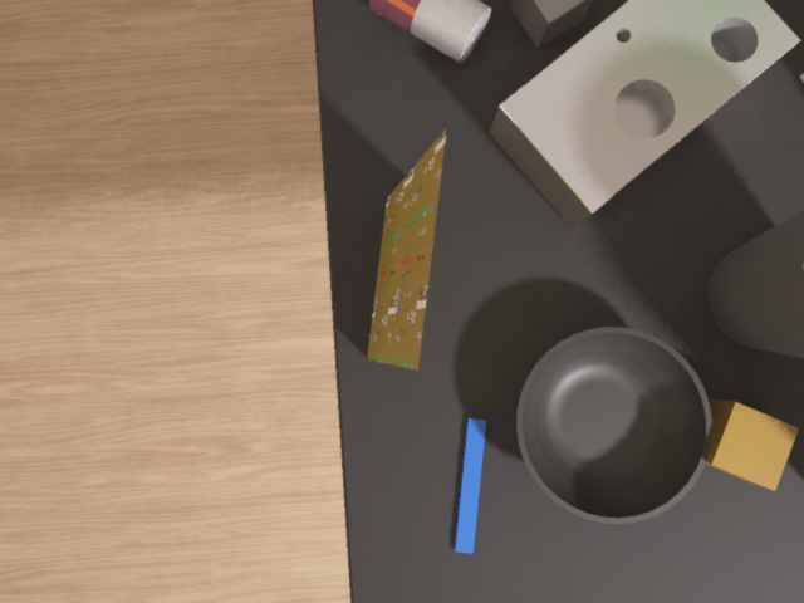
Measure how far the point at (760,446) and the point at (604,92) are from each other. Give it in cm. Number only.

19.7

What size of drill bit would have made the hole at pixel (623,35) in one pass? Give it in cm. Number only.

0.8

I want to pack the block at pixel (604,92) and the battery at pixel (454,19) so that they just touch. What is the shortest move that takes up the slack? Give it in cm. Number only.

3.9

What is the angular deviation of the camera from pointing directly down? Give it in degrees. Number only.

5

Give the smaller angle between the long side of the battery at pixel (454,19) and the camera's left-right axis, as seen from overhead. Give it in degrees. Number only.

32

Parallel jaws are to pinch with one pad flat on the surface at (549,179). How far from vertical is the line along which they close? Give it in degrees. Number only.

90

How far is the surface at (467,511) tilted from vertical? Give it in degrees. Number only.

90

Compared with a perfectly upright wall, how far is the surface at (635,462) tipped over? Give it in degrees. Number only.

58

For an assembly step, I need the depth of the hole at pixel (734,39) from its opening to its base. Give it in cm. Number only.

2.3

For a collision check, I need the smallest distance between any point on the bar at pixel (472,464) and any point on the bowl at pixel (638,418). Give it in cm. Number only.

2.4

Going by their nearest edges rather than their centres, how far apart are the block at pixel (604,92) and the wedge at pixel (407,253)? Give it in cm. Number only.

5.2

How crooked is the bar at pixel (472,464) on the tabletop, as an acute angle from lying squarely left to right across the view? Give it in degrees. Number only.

84

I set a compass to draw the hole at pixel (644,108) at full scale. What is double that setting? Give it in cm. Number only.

3.1

